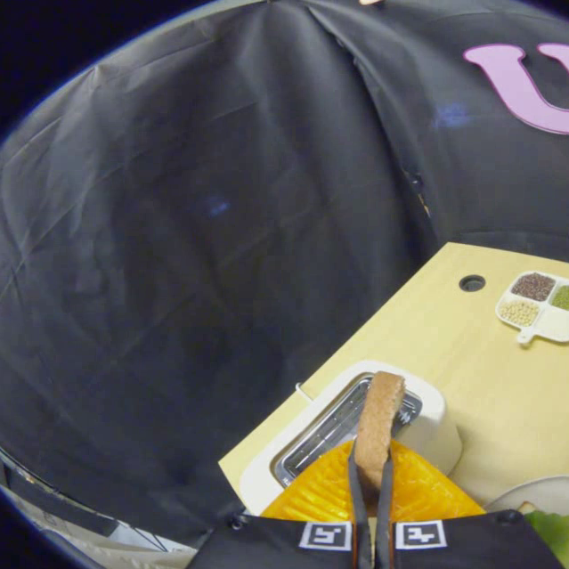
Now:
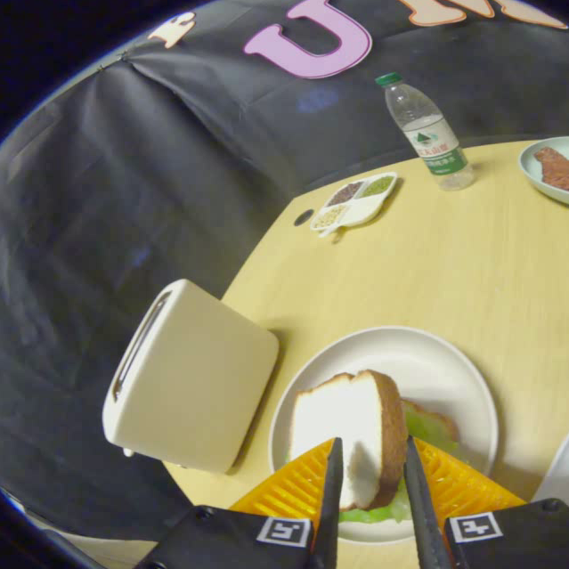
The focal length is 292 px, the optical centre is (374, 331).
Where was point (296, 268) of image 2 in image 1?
[475, 357]
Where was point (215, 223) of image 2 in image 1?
[354, 233]
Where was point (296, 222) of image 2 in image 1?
[461, 284]
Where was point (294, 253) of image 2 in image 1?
[468, 333]
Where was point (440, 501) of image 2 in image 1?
on the gripper
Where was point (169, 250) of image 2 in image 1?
[294, 242]
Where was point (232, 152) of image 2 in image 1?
[402, 162]
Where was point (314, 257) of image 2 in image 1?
[500, 355]
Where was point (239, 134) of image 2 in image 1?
[422, 146]
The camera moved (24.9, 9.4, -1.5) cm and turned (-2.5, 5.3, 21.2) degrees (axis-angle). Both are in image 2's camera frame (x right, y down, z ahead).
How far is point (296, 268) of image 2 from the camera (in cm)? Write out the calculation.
Match in image 1: (475, 357)
Lens distortion: too large to triangulate
Estimated depth: about 46.2 cm
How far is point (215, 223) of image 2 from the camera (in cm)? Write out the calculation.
Match in image 1: (354, 233)
Lens distortion: too large to triangulate
Estimated depth: about 73.4 cm
